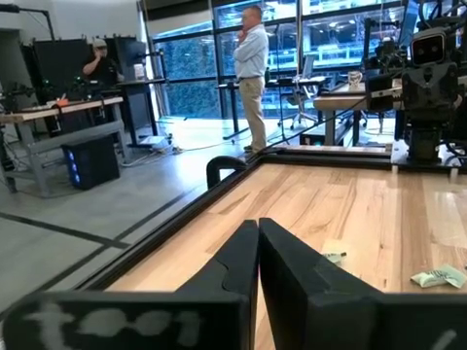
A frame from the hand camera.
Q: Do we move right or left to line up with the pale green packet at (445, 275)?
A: The answer is right.
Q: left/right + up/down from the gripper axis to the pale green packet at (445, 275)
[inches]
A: It's 9.1 inches right and 6.7 inches down.
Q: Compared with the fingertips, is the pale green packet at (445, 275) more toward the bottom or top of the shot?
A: The pale green packet at (445, 275) is closer to the bottom edge than the fingertips.
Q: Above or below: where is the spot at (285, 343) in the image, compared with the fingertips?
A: The spot at (285, 343) appears below the fingertips in the image.
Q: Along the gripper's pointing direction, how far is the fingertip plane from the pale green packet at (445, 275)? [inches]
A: Estimated 7.9 inches.
